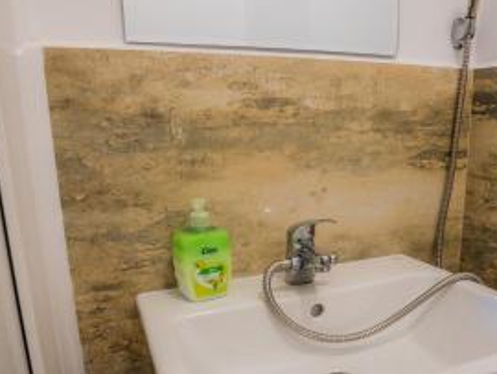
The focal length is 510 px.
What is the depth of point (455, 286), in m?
0.92
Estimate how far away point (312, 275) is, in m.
0.91
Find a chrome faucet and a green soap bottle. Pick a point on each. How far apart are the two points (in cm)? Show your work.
Chrome faucet: at (306, 253), depth ≈ 88.9 cm
Green soap bottle: at (201, 257), depth ≈ 80.9 cm
Offset in the image plane ≈ 16.8 cm
Depth offset = 88.9 − 80.9 = 8.0 cm
Total distance = √(offset in the image plane² + depth offset²) = √(16.8² + 8.0²) = 18.6 cm
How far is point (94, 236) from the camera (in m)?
0.81
